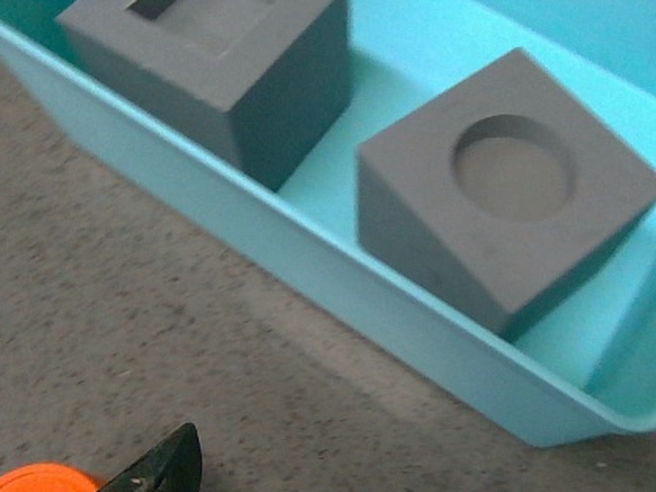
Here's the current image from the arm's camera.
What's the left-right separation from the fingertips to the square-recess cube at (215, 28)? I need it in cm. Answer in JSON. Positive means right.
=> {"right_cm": -8.9}
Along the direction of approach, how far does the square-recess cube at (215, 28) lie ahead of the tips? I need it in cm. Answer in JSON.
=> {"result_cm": 22.7}
